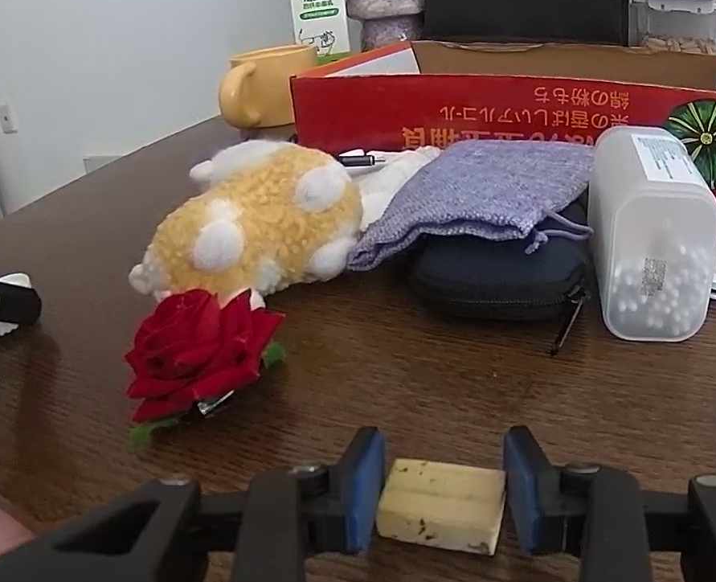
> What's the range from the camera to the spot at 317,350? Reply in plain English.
235 mm, roughly.
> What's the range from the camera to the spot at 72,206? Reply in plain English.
467 mm, roughly.
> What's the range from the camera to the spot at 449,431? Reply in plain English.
184 mm, roughly.
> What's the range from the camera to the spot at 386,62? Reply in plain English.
541 mm, roughly.
